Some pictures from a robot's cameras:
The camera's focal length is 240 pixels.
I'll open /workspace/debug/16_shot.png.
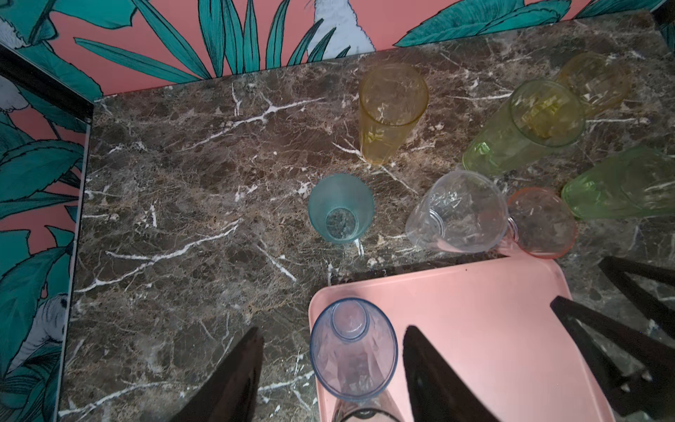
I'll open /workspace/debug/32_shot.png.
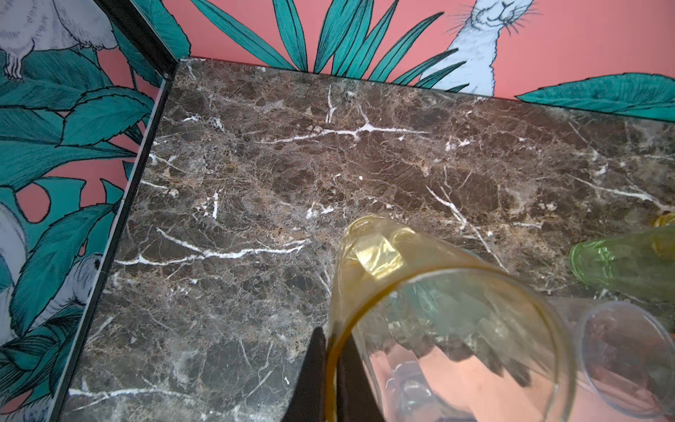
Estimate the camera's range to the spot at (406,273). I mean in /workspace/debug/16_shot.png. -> Somewhere near 36 centimetres.
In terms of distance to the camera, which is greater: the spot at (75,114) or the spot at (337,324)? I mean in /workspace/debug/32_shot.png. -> The spot at (75,114) is further away.
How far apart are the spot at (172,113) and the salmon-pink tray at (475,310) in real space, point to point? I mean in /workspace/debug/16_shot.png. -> 62 centimetres
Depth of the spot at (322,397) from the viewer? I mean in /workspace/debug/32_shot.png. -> 6 centimetres, roughly.
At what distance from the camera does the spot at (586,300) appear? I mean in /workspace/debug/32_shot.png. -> The depth is 34 centimetres.
